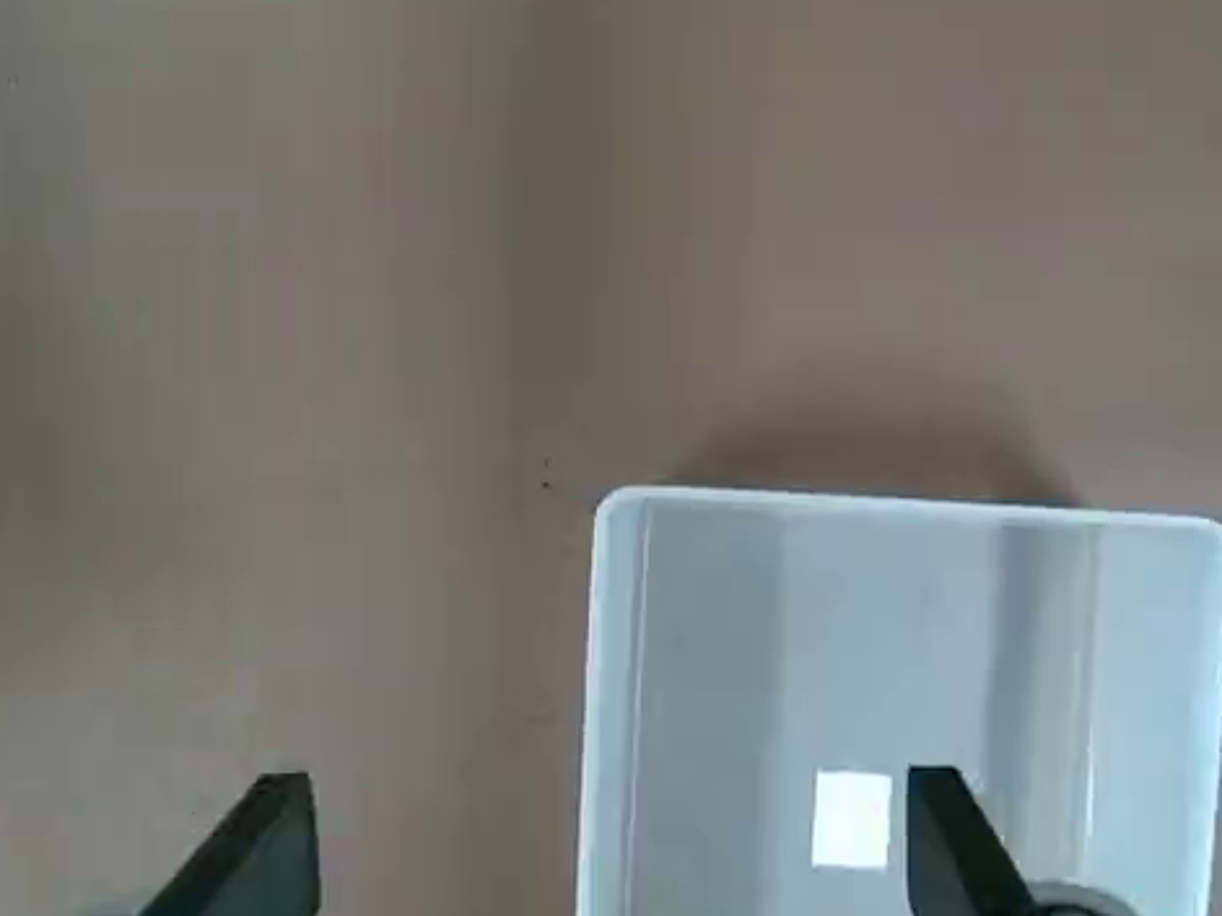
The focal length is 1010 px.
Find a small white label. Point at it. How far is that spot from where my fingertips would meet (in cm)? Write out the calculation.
Where the fingertips would meet: at (620, 776), depth ≈ 15.6 cm
Small white label: at (854, 797), depth ≈ 47.3 cm
Forward = object depth - fingertip depth = 47.3 - 15.6 = 31.7 cm
Right of the fingertips ≈ 9.3 cm
Down from the fingertips ≈ 12.2 cm
Total distance = √(forward² + right² + down²) = √(31.7² + 9.3² + 12.2²) = 35.2 cm
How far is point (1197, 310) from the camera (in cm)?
46.2
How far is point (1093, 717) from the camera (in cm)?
46.8
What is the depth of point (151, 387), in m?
0.474
